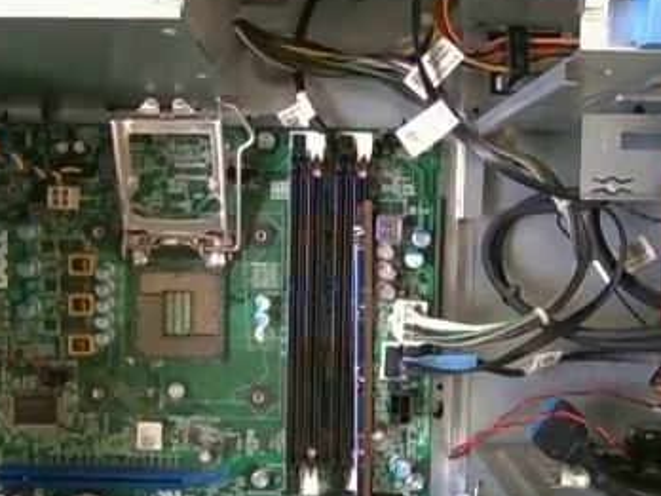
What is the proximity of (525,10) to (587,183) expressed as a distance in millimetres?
77

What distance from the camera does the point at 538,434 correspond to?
0.327 metres

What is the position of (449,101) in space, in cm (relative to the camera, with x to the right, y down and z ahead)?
(5.0, -6.2, 32.5)

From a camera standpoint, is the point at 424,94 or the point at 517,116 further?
the point at 424,94

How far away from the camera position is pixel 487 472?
12.87 inches

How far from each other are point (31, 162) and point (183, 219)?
0.074 metres

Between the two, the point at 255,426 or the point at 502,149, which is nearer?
the point at 502,149

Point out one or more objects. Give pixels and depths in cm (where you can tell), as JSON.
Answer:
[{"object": "ram", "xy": [350, 335]}, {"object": "CPU socket", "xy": [177, 318], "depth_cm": 34.5}]

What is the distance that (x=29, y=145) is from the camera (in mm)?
341

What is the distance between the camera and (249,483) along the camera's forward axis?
34.8 centimetres

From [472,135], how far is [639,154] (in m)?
0.067

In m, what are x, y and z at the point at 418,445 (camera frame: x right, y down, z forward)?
(0.041, 0.093, 0.350)

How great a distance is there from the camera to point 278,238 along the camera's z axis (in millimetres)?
346

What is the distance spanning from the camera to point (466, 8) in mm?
316

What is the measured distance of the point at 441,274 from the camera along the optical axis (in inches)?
14.01

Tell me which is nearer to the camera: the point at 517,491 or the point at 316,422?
the point at 517,491

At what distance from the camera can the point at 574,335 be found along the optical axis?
1.056 feet

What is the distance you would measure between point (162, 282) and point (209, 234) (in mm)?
32
